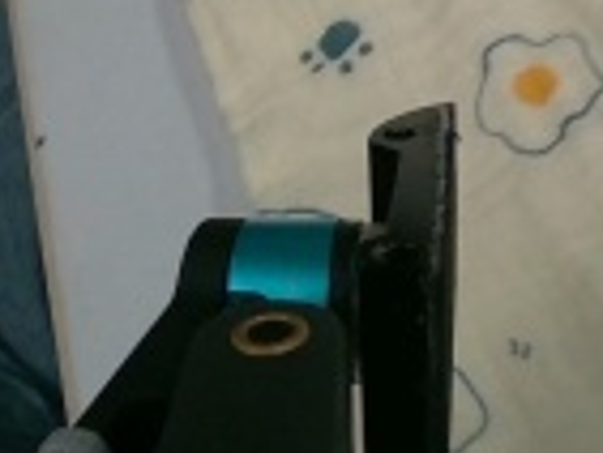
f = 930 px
Figure out whether the cloth at [575, 44] or the point at [472, 369] is nearer the camera.
[1] the point at [472, 369] [2] the cloth at [575, 44]
-> 1
Is the point at [540, 224] less than 0.4 metres from the camera?
[1] Yes [2] No
-> 1
Report the depth value at the point at [369, 254].
[1] 0.120 metres [2] 0.077 metres [3] 0.185 metres [4] 0.285 metres
-> 2
Can you tell how far the point at [502, 425] is from the camera?
[1] 0.280 metres [2] 0.083 metres [3] 0.152 metres
-> 3
Would the point at [523, 301] be more than 0.1 metres from the camera in this shot?
[1] No [2] Yes
-> 2
Estimate the real-world distance between the cloth at [575, 44] and the point at [540, 224].
[1] 0.021 metres [2] 0.044 metres [3] 0.090 metres
-> 2
Work out how much farther the point at [66, 318] lies from the camera than the point at [600, 104] does.
[1] 0.014 metres [2] 0.004 metres [3] 0.008 metres [4] 0.027 metres
-> 4
